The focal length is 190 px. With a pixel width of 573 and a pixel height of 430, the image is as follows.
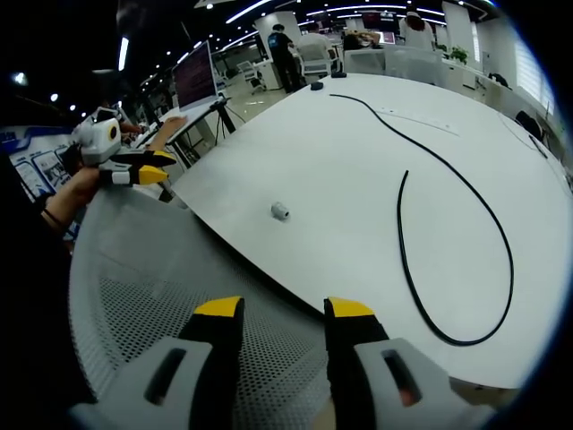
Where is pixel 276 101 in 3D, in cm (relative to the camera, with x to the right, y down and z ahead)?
(-19.7, -216.3, 306.5)

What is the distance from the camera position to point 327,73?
6.976 feet

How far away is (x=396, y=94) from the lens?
54.9 centimetres

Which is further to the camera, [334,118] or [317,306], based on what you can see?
[334,118]

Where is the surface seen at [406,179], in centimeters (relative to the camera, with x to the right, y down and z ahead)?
(22.5, -7.1, 29.8)

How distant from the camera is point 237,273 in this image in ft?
0.961

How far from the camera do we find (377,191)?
0.996 ft

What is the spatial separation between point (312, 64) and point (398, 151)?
9.051 ft

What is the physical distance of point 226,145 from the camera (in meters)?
0.597

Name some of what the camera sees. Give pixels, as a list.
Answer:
- small grey cable gland (280, 210)
- mesh chair (178, 305)
- long black cable (465, 179)

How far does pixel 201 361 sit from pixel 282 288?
220 mm

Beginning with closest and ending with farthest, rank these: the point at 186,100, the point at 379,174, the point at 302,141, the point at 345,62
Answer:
the point at 379,174
the point at 302,141
the point at 186,100
the point at 345,62

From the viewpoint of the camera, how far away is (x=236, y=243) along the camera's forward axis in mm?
323

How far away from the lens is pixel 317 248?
274 millimetres

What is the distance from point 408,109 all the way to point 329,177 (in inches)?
17.23

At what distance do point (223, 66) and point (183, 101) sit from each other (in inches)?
227.69

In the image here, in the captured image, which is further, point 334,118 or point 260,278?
point 334,118

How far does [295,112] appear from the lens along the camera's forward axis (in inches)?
24.20
